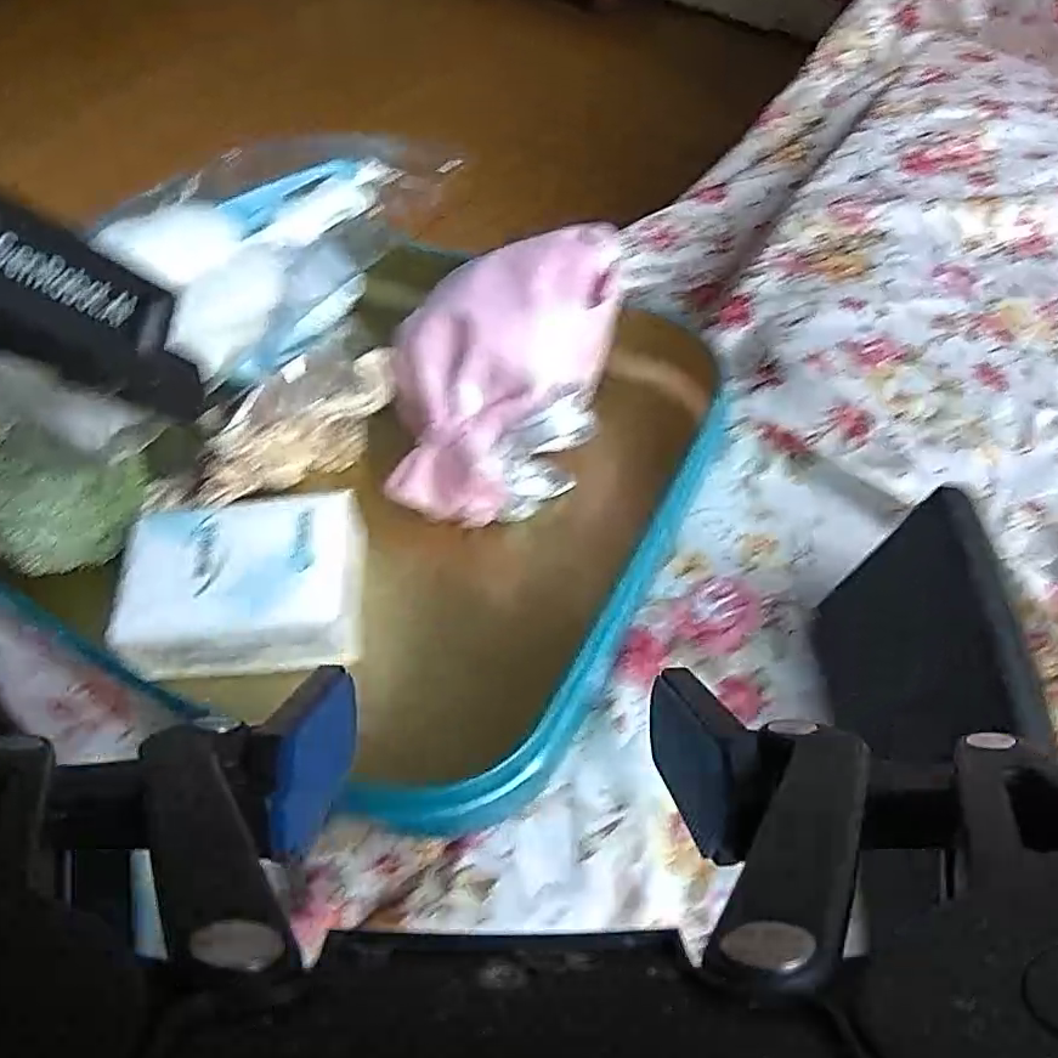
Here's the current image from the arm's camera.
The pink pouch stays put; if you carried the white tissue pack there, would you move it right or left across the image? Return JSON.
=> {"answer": "right"}
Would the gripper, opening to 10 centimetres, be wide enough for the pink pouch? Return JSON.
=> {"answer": true}
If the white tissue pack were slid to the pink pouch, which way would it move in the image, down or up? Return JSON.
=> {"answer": "up"}
